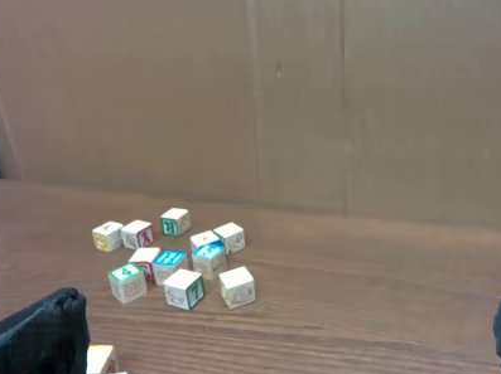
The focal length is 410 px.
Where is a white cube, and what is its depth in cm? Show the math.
Pixel: (184, 289)
Opposite edges: (164, 289), (205, 289)
Size in the image = 205 - 164 = 41 px
Physical size ≈ 4.3 cm
Depth = focal length * physical size / size in the image = 410 * 4.3 / 41 = 43.0 cm
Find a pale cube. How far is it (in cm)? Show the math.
Pixel: (129, 282)
Opposite edges: (121, 267), (135, 299)
Size in the image = sqrt((135 - 121)^2 + (299 - 267)^2) = 35 px
Physical size ≈ 3.9 cm
Depth = focal length * physical size / size in the image = 410 * 3.9 / 35 = 45.7 cm
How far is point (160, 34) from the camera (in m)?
0.676
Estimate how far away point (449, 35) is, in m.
0.520
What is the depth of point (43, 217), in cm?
70.0
